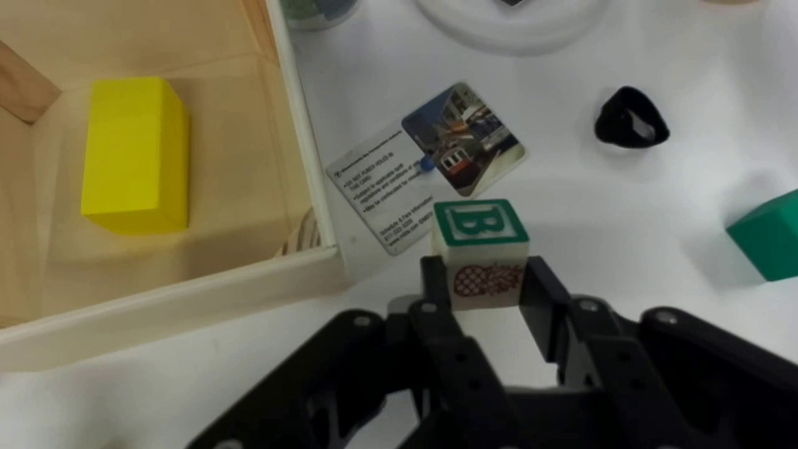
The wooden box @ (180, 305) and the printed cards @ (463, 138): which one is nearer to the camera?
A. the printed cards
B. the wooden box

B. the wooden box

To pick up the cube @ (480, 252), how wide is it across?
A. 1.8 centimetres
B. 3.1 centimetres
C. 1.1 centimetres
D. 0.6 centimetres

B. 3.1 centimetres

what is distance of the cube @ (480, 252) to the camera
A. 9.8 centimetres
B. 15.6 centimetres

B. 15.6 centimetres

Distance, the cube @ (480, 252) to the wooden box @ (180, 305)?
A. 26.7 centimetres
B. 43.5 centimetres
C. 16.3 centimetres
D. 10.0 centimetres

D. 10.0 centimetres

